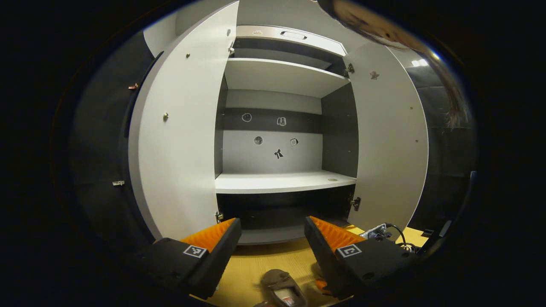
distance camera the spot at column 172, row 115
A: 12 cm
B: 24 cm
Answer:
A
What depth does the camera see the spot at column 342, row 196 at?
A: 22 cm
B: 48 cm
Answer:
B
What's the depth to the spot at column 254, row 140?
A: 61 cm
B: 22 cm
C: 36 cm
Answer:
A
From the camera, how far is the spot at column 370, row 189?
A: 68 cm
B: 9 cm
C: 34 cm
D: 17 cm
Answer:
C
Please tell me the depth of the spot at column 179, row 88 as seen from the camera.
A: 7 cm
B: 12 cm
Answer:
B
